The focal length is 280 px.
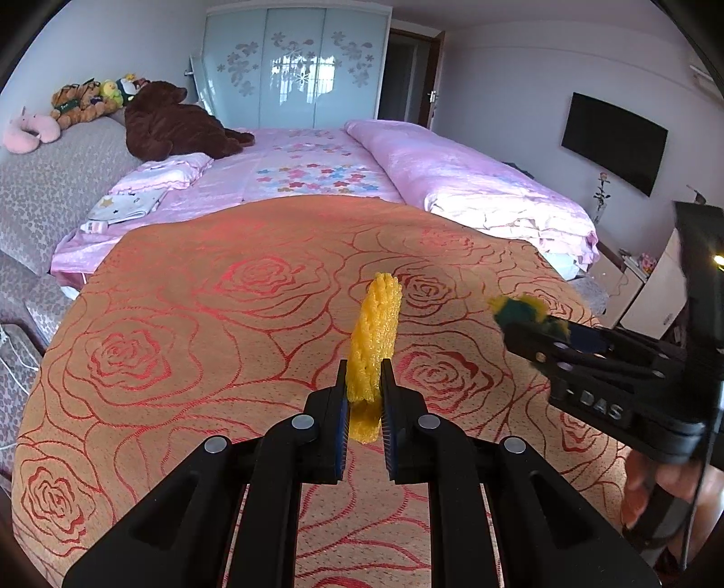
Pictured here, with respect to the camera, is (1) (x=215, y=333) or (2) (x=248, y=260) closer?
(1) (x=215, y=333)

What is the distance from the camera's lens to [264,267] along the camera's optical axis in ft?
0.81

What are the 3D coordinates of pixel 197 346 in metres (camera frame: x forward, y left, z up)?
(0.170, 0.115, -0.031)

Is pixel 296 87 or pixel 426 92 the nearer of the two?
pixel 296 87

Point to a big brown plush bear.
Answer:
(176, 122)

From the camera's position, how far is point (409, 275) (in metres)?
0.27

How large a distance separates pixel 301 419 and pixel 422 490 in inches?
3.85

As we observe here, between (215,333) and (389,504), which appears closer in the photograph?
(389,504)

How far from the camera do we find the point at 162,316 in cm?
18.2

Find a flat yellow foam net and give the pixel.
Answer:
[373,334]

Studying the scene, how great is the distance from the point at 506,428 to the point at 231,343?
0.20 meters

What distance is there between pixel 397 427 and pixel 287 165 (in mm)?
1120

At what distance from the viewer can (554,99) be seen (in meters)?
1.47

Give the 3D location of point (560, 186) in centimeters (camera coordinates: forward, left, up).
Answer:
(174.9, -165.9, 96.1)

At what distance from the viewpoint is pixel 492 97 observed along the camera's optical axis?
2.24m

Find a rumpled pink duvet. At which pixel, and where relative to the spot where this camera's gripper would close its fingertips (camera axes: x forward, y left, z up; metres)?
(475,190), offset (0.517, -0.297, 0.326)

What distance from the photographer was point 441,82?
3.04 m

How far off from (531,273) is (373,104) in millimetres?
3497

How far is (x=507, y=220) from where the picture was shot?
67.2cm

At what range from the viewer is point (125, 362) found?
144 mm
